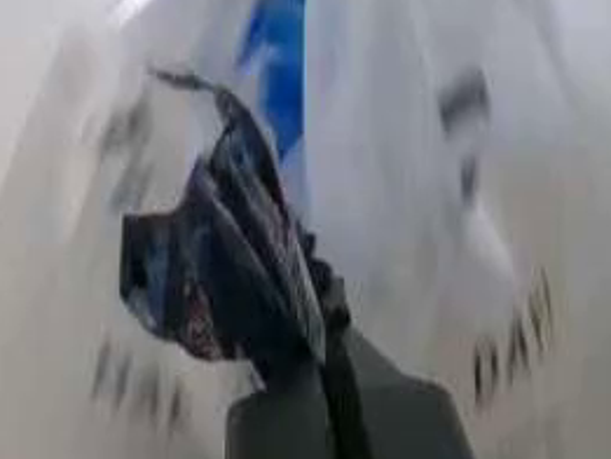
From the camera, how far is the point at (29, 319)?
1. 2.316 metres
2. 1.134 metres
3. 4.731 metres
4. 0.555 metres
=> 4
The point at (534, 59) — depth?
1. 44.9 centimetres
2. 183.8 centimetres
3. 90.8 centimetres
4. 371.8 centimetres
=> 1
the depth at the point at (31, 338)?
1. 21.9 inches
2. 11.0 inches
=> 1
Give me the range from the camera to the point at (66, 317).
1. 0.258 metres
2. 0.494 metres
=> 2
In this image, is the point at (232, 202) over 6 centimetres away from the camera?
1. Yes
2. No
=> 1
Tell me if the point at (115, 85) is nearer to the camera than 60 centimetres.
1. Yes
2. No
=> 1
